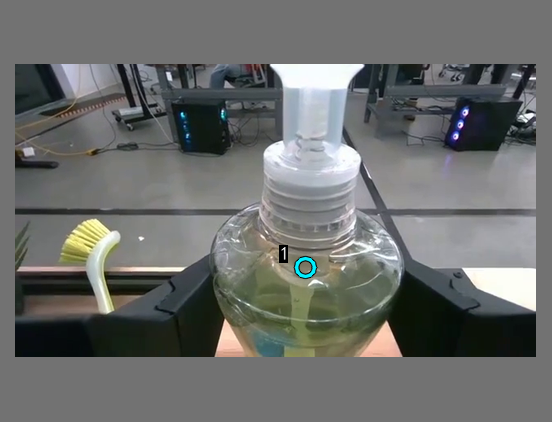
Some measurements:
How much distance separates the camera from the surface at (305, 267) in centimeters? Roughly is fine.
7 cm
